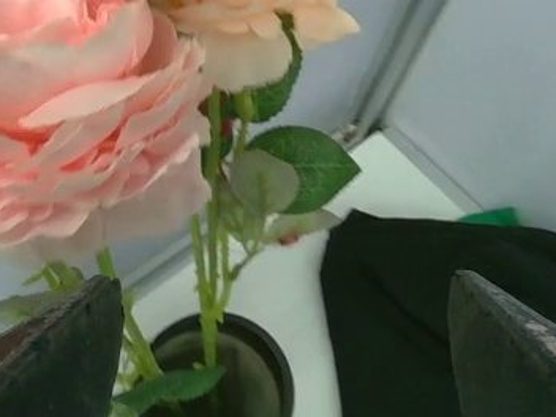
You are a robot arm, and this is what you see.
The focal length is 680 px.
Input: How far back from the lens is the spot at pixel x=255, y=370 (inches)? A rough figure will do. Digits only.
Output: 12
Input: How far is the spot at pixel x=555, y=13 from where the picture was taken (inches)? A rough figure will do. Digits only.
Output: 20
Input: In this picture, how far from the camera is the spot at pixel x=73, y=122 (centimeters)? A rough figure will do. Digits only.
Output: 12
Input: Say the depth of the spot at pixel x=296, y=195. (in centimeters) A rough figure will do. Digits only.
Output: 23
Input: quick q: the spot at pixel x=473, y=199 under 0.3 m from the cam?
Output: No.
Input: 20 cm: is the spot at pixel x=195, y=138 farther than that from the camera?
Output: No.
